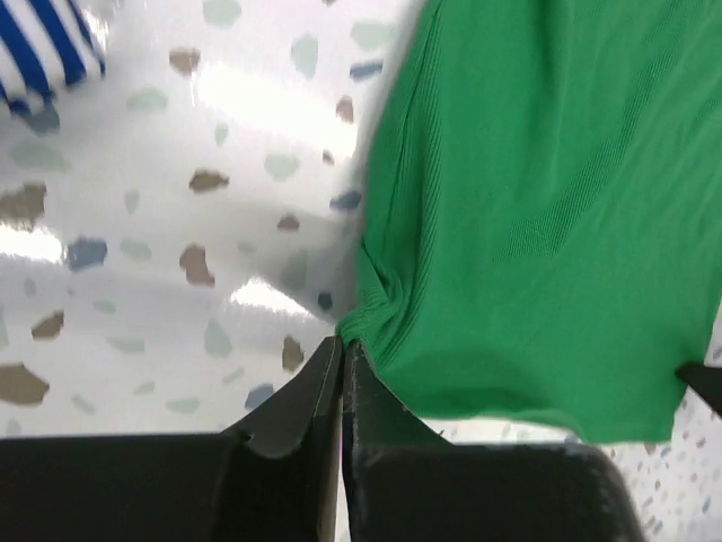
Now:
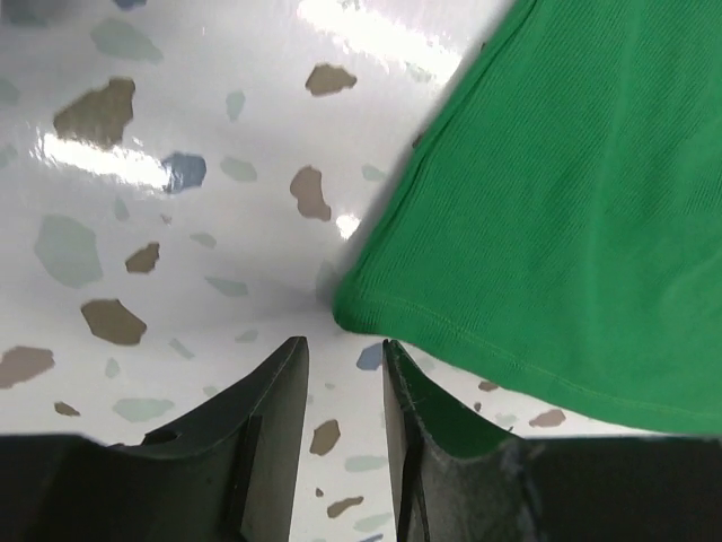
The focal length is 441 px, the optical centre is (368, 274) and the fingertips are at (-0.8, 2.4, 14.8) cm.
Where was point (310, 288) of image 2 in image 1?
[200, 342]
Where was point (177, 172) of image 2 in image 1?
[82, 254]
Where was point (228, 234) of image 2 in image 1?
[126, 301]
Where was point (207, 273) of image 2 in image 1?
[107, 334]
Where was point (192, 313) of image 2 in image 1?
[93, 371]
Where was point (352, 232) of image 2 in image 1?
[233, 293]
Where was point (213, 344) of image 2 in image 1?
[113, 398]
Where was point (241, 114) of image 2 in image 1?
[137, 208]
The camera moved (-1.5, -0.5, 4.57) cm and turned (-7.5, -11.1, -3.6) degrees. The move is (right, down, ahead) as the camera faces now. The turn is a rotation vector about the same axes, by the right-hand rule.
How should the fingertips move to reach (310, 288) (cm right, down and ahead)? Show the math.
Match in image 1: (200, 342)
Lens distortion: small
Corrected for the turn = (200, 342) rotated by (7.5, 11.1, 3.6) degrees = (291, 274)
Parallax in x = 291 - 310 = -19 px
Pixels from centre = 291 - 368 = -77 px
Depth = (focal length * move right - pixels from centre * move ahead) / parallax = (441 * (-1.5) - (-77) * 4.57) / (-19) = (-661.5 - (-351.89)) / (-19) = -309.61 / (-19) = 16.3 cm
Right of the camera = (x - centre x) * depth / focal length = (310 - 368) * 16.3 / 441 = -2.1 cm
Down from the camera = (y - centre y) * depth / focal length = (288 - 274) * 16.3 / 441 = 0.5 cm
Offset = (right, down, depth) - fingertips = (-2.1, 0.5, 16.3) - (-0.8, 2.4, 14.8) = (-1.3, -1.9, 1.5) cm
Is that point where the fingertips would close? no
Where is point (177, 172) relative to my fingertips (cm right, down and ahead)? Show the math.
Match in image 1: (82, 254)
Lens distortion: small, but there's too little parallax to triangulate reliably
Depth ≈ 13.4 cm
Right of the camera = (x - centre x) * depth / focal length = (177 - 368) * 13.4 / 441 = -5.8 cm
Down from the camera = (y - centre y) * depth / focal length = (172 - 274) * 13.4 / 441 = -3.1 cm
Offset = (right, down, depth) - fingertips = (-5.8, -3.1, 13.4) - (-0.8, 2.4, 14.8) = (-5.0, -5.5, -1.4) cm
Is that point where the fingertips would close? no
